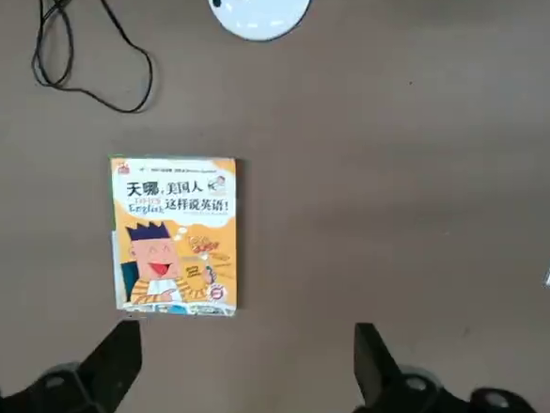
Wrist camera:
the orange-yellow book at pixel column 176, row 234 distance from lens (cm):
52.8
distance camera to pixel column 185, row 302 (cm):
55.1
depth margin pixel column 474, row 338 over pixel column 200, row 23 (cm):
9.8
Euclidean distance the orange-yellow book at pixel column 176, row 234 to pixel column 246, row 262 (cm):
11.6
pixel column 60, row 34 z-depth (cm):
49.7
